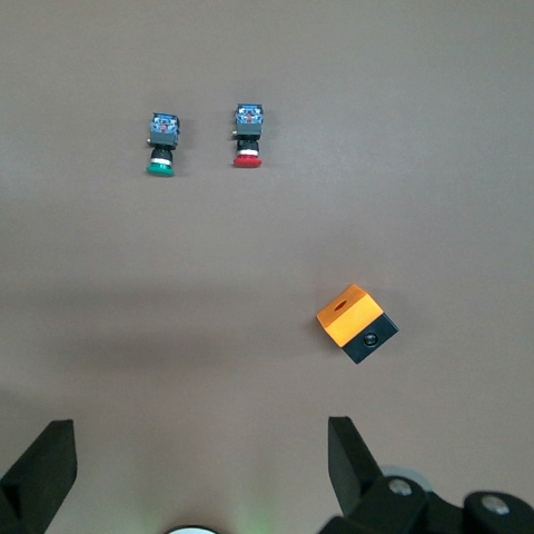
How far into the scene is the block at (x=355, y=322), counting from the camera? 548 mm
Could you tell me the width of the block at (x=355, y=322)? 72 mm
